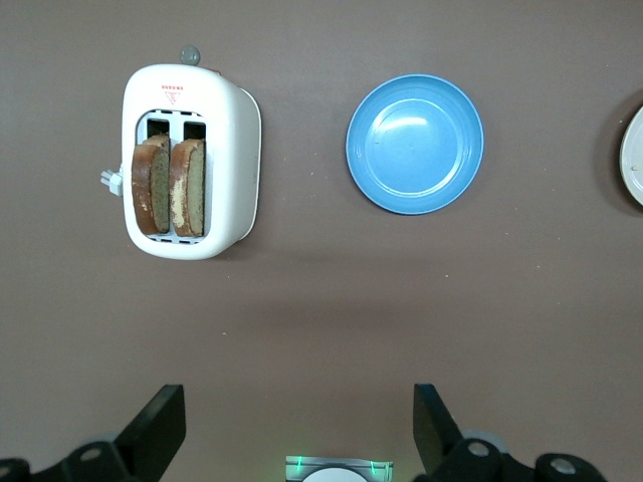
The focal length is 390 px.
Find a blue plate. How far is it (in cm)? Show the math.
Location: (416, 138)
Edge pixels: (414, 74), (414, 214)
Size in the image = 214 − 74 = 140 px
Physical size ≈ 19.8 cm
Distance = focal length × physical size / size in the image = 390 × 19.8 / 140 = 55.2 cm
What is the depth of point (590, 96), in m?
0.566
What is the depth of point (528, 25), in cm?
54.7
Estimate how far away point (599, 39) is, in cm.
54.9
